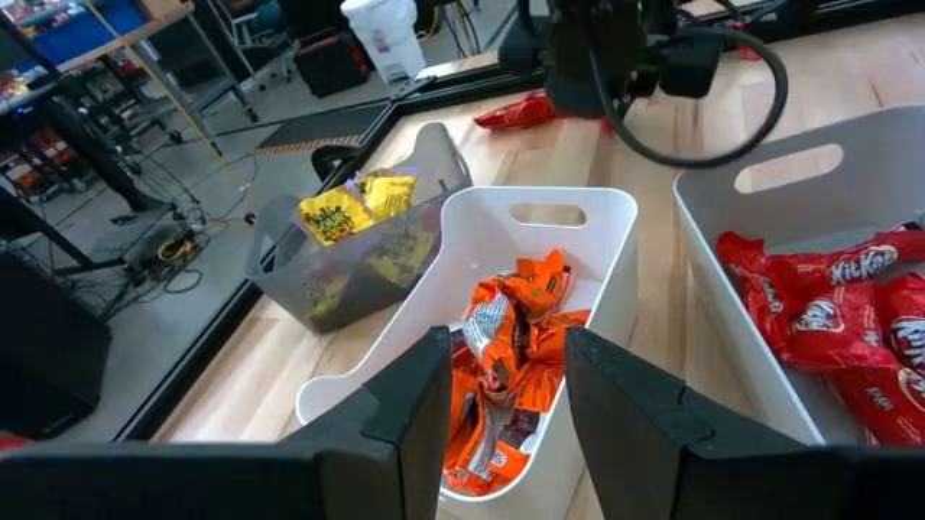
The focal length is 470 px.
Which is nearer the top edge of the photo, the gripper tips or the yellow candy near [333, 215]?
The yellow candy near [333, 215].

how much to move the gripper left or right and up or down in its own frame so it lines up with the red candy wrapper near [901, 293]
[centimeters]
Right: 20.8 centimeters, down: 3.8 centimeters.

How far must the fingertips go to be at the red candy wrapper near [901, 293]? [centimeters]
24.2 centimeters.

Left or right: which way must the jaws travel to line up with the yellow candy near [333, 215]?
Left.

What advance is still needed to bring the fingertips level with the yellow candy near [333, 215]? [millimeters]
304 millimeters.

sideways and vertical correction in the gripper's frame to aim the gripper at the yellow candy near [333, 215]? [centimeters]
Left: 12.8 centimeters, down: 4.5 centimeters.

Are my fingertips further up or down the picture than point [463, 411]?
Up.

